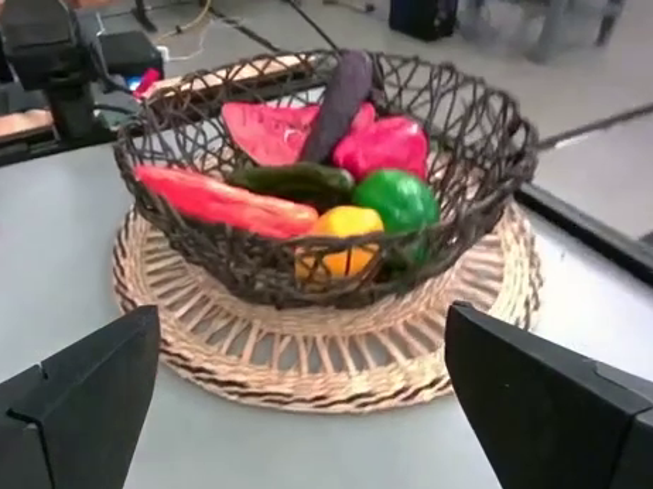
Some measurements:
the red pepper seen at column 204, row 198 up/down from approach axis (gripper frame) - Down by 0.9 inches
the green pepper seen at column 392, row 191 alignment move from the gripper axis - Right by 3.1 inches; down by 0.9 inches
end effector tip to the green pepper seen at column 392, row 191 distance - 9.8 inches
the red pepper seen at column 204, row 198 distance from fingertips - 8.8 inches
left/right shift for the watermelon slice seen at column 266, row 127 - Left by 0.5 inches
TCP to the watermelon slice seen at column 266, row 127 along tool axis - 13.9 inches
